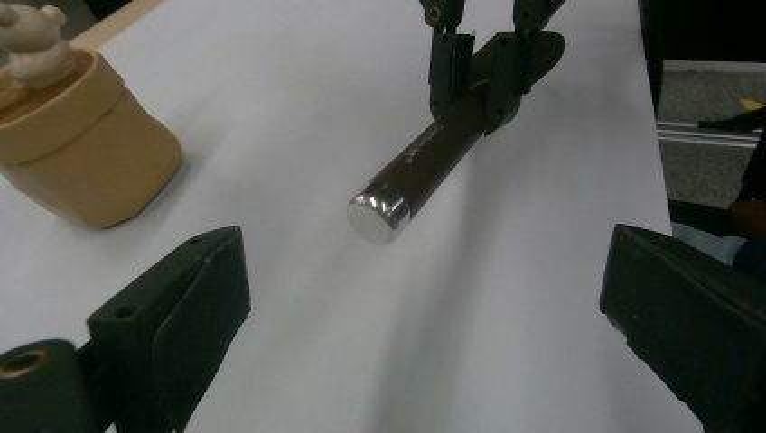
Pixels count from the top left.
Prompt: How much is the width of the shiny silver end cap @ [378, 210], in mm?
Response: 18

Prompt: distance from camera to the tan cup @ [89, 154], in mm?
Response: 202

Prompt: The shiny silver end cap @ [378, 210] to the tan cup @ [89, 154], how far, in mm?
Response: 175

